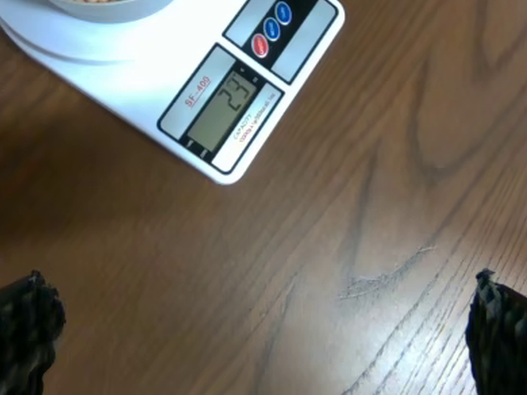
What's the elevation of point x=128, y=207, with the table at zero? Its height is 0.0 inches.
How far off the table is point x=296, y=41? It's 0.7 inches up.
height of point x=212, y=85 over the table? It's 0.8 inches up.
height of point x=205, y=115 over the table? Its height is 0.8 inches.
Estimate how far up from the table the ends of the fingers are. The tips are 7.5 inches up.
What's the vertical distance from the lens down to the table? It's 11.4 inches up.
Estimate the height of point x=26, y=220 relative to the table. It's 0.0 inches up.
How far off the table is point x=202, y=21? It's 1.0 inches up.
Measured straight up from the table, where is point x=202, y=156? Its height is 0.7 inches.
